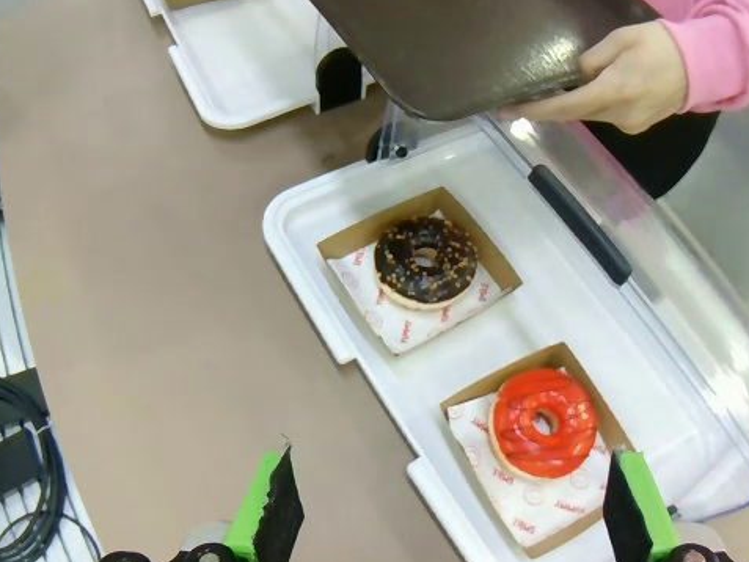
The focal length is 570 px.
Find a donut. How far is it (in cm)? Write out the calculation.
Location: (539, 396)
Edges: (543, 369), (543, 478)
Size in pixels = 478 - 369 = 109 px
True size ≈ 9.0 cm
Distance from the camera = focal length * true size / size in pixels = 570 * 9.0 / 109 = 47.1 cm
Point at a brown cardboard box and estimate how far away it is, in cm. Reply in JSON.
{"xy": [556, 357], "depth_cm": 48.7}
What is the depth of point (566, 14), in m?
0.435
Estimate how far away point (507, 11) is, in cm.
42.4
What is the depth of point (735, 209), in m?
1.957
